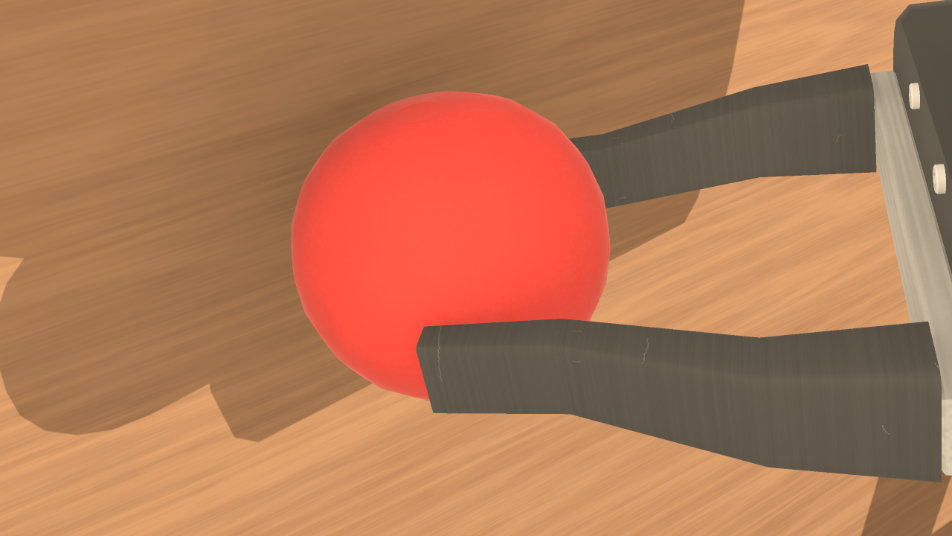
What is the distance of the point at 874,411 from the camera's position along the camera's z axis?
0.573 ft

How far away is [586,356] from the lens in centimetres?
19.6

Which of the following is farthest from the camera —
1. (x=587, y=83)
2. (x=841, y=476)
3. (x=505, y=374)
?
(x=841, y=476)

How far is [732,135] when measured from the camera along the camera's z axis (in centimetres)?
26.3

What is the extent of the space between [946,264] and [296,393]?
0.521 feet

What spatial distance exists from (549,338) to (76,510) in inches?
5.12

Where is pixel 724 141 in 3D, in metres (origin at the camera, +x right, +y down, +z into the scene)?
(0.055, -0.028, 0.263)

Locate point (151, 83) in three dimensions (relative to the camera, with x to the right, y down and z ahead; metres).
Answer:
(-0.063, -0.036, 0.228)

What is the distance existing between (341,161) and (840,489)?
378 mm

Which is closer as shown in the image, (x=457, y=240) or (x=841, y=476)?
(x=457, y=240)

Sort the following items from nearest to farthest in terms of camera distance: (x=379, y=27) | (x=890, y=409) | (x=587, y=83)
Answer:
(x=890, y=409), (x=379, y=27), (x=587, y=83)

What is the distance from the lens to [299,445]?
0.30 metres

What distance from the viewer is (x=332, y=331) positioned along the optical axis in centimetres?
22.6

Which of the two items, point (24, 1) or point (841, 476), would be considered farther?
point (841, 476)

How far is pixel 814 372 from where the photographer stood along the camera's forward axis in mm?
176

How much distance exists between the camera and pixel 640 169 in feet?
0.87

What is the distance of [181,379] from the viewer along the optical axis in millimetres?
268

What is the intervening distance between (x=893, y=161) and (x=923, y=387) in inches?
2.92

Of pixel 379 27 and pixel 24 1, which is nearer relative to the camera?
pixel 24 1

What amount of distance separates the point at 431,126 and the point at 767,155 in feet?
0.28

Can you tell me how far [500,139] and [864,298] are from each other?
0.28 meters

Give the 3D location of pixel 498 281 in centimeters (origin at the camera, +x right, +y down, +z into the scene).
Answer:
(0.4, 0.2, 21.2)

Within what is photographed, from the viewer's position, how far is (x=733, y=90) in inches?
13.40
